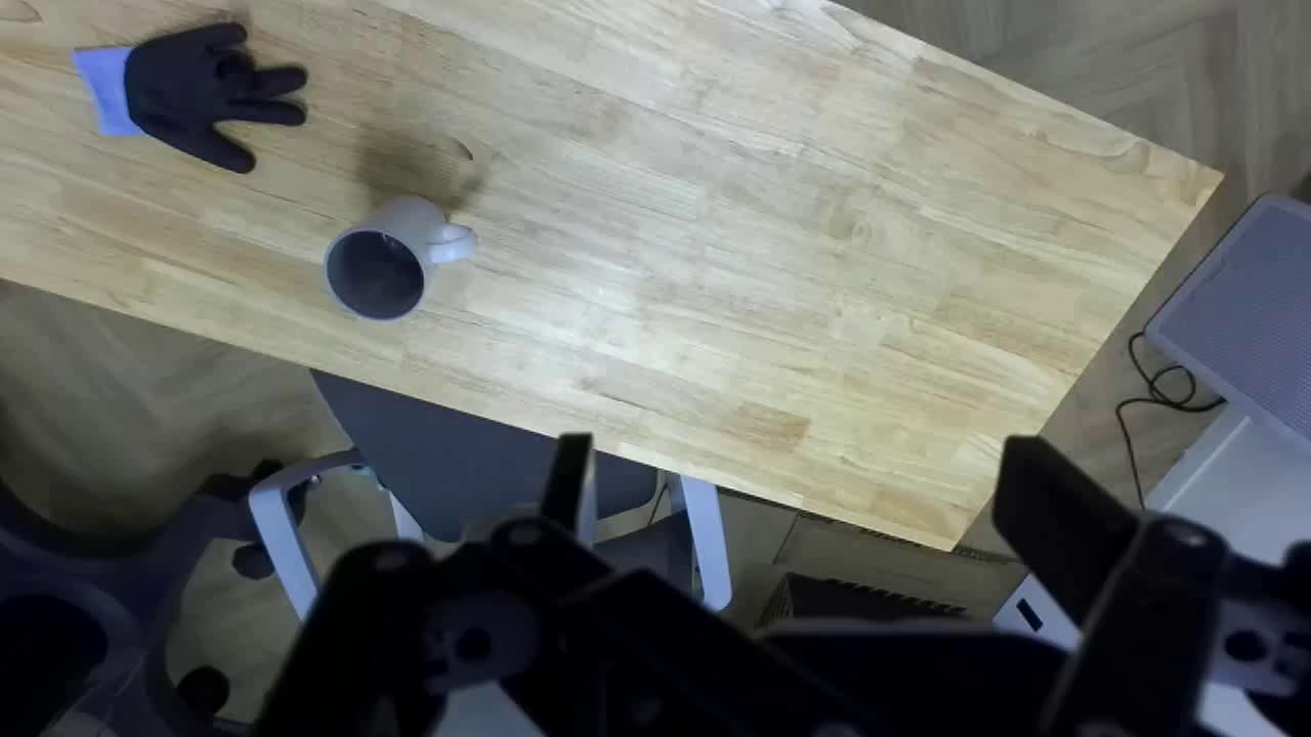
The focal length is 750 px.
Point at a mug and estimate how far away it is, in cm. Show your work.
Position in the image: (375, 279)
Endpoints: (341, 303), (440, 210)
Apparent span = √((440 - 341)² + (303 - 210)²) = 136 px
Physical span ≈ 12.8 cm
Distance = focal length × physical span / apparent span = 750 × 12.8 / 136 = 70.6 cm
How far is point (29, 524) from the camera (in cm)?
146.7
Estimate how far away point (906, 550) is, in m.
1.83
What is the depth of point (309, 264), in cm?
75.2
